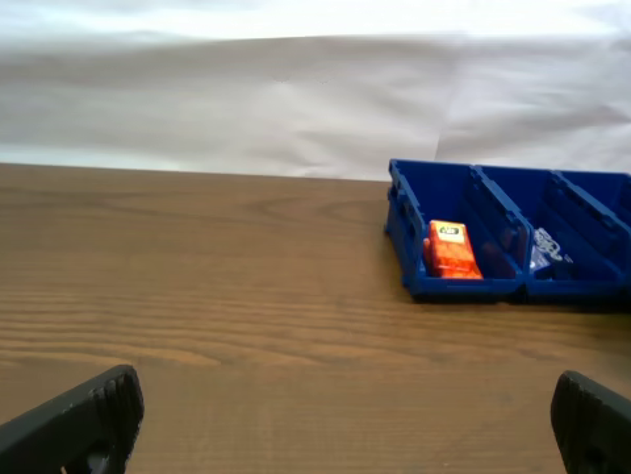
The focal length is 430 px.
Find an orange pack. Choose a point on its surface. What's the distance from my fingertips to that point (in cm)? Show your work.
Where the fingertips would meet: pixel (339, 396), depth ≈ 9.6 cm
Orange pack: pixel (447, 250), depth ≈ 39.6 cm
Forward = object depth − fingertip depth = 39.6 − 9.6 = 30.0 cm
Right of the fingertips ≈ 10.2 cm
Down from the fingertips ≈ -2.4 cm
Total distance = √(forward² + right² + down²) = √(30.0² + 10.2² + (-2.4)²) = 31.8 cm
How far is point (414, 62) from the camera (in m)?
0.546
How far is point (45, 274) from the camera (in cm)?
38.6
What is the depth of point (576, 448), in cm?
8.1
